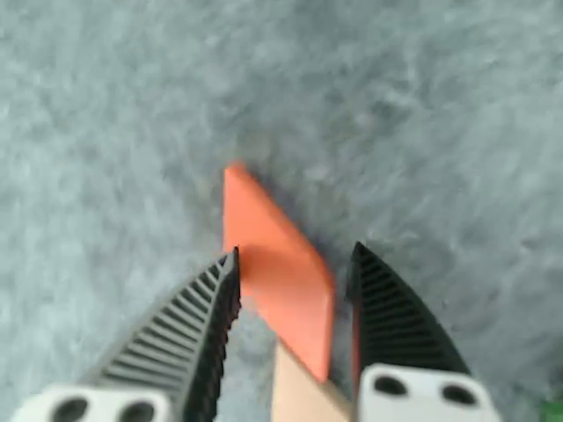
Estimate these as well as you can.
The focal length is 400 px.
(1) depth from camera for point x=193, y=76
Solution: Somewhere near 11.9 centimetres.
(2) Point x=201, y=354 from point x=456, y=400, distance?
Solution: 5.1 centimetres or so.
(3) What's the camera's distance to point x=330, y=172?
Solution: 12.2 centimetres.
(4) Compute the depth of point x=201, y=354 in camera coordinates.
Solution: The depth is 8.4 centimetres.
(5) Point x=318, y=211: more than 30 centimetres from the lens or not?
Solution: No.
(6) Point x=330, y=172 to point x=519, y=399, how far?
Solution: 10.1 centimetres or so.
